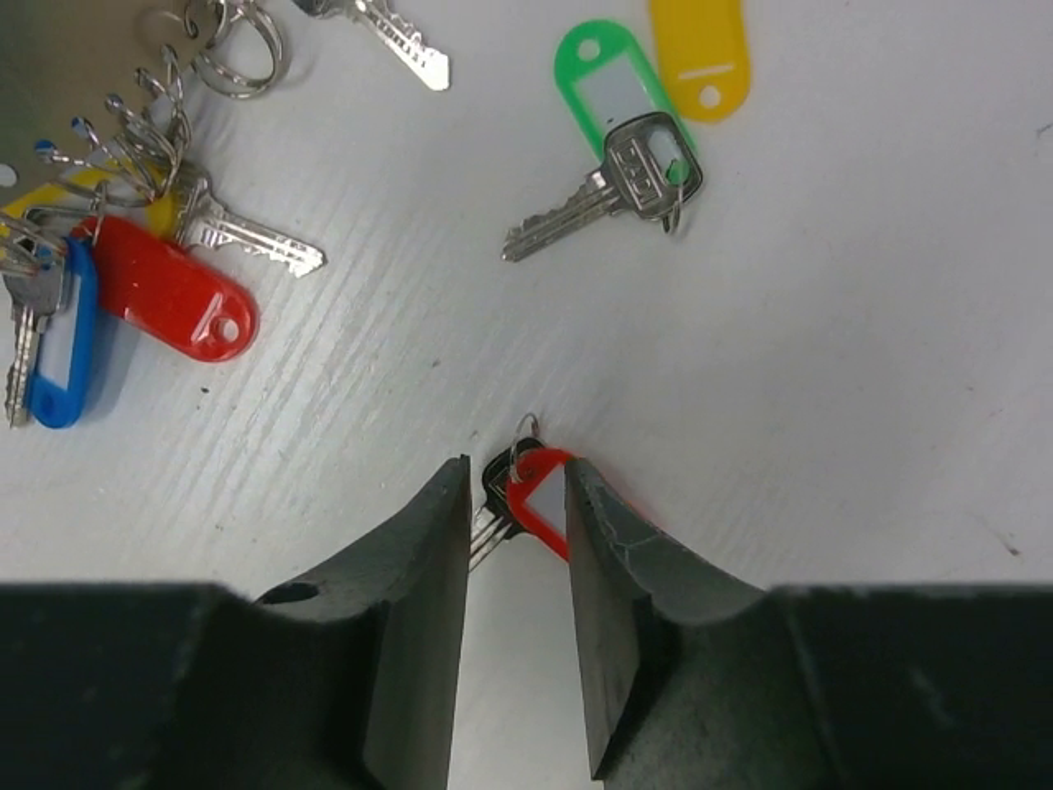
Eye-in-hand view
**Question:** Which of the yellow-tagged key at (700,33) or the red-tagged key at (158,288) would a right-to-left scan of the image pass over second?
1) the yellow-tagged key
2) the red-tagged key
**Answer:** 2)

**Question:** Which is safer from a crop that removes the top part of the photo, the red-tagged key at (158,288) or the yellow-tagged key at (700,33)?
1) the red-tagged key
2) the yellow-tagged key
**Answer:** 1)

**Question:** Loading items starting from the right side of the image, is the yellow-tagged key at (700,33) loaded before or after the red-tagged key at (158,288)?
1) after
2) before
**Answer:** 2)

